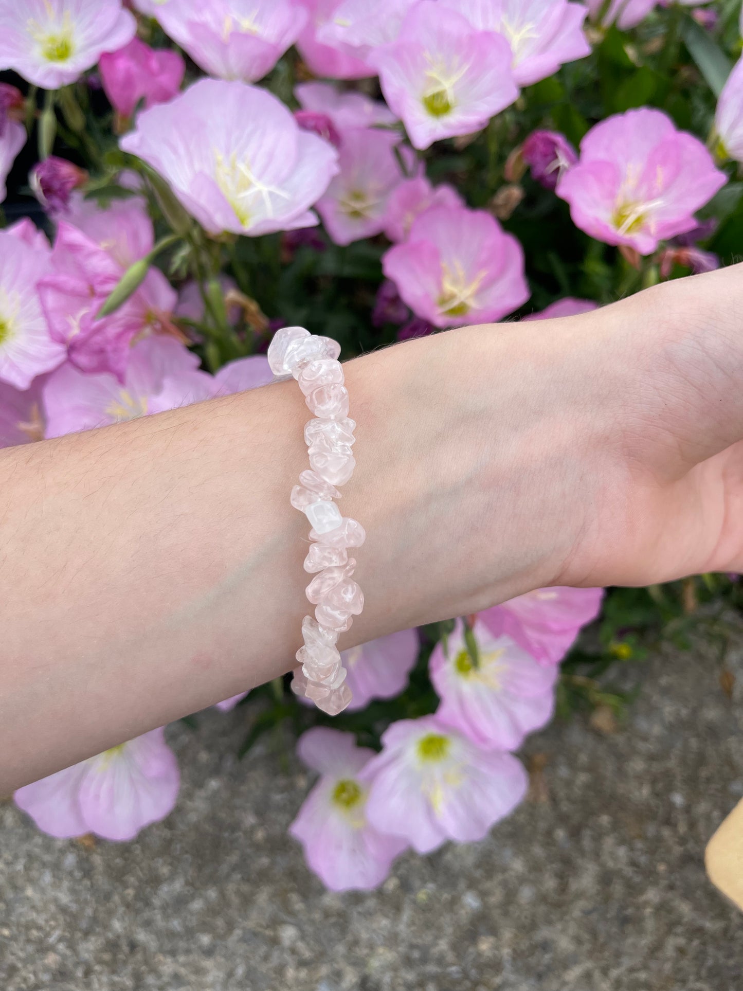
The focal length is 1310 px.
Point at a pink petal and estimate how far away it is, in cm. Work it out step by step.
Position in the image: (130, 787)
Edge pixels: (89, 829), (168, 747)
Span in the image = sqrt((168 - 89)**2 + (829 - 747)**2) = 114 px
Actual span ~ 2.9 cm
Depth = focal length * actual span / span in the image = 1310 * 2.9 / 114 = 33.3 cm
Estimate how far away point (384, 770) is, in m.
0.34
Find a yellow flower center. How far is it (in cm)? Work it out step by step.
Position in the image: (242, 187)
Edge pixels: (214, 149), (270, 216)
Span in the image = sqrt((270 - 214)**2 + (216 - 149)**2) = 87 px
Actual span ~ 2.0 cm
Depth = focal length * actual span / span in the image = 1310 * 2.0 / 87 = 30.1 cm
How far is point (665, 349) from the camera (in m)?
0.29
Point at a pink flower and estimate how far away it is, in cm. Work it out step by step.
Position in the image: (236, 157)
Edge pixels: (139, 115), (321, 194)
Span in the image = sqrt((321 - 139)**2 + (194 - 115)**2) = 198 px
Actual span ~ 4.5 cm
Depth = focal length * actual span / span in the image = 1310 * 4.5 / 198 = 29.8 cm
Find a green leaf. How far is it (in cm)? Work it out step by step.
Position in the image: (706, 55)
Edge pixels: (688, 20), (723, 85)
Span in the image = sqrt((723 - 688)**2 + (85 - 20)**2) = 74 px
Actual span ~ 1.8 cm
Depth = focal length * actual span / span in the image = 1310 * 1.8 / 74 = 31.9 cm
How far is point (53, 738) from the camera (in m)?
0.28
